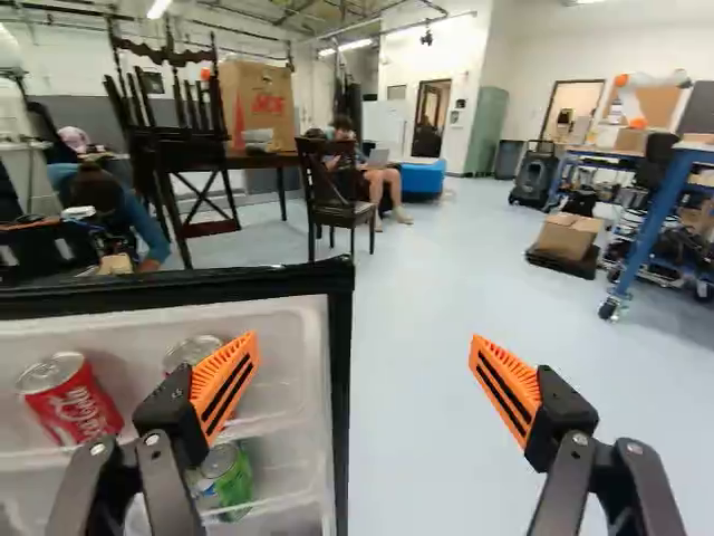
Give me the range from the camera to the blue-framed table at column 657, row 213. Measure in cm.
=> Close to 138.0 cm.
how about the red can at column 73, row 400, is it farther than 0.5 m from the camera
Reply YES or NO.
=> NO.
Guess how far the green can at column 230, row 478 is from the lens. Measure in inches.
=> Maybe 13.3 in.
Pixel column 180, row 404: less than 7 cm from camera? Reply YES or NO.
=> NO.
